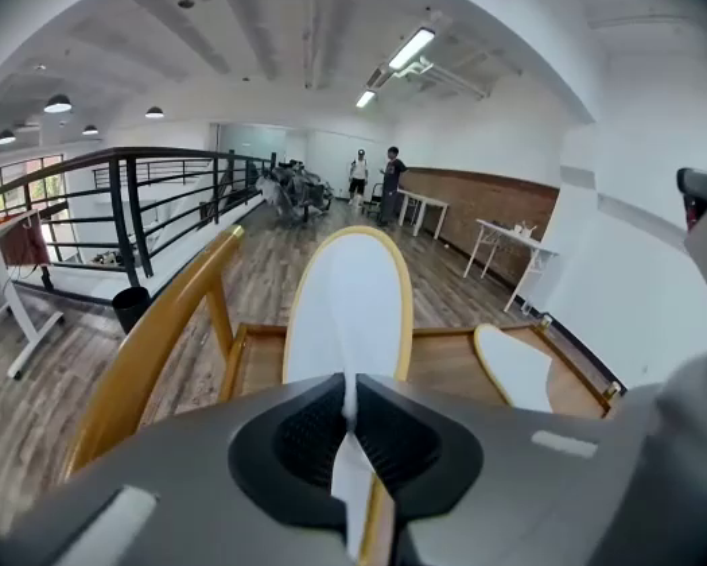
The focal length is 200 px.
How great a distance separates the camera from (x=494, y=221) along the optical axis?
209.2 centimetres

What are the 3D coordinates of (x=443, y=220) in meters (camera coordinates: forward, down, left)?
(3.740, -1.232, -1.787)

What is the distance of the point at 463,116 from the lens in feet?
9.122

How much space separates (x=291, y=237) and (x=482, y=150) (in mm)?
3239

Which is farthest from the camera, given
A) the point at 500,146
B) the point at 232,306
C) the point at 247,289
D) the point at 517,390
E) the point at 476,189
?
the point at 476,189

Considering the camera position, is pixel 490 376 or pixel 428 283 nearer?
pixel 490 376

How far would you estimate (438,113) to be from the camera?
3.387 metres

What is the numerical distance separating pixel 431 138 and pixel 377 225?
2365mm

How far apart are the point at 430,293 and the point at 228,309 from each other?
173.6 centimetres

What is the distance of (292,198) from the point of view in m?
3.772

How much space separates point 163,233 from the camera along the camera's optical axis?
146.9 cm

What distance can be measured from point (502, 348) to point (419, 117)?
5762 millimetres

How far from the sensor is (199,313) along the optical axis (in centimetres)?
110.7

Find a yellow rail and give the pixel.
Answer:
[158,345]

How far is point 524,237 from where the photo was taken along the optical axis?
170.4 centimetres

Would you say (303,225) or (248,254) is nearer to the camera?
(248,254)

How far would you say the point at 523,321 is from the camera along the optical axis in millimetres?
1727

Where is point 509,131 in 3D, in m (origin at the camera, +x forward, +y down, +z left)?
(2.033, -2.115, -2.216)
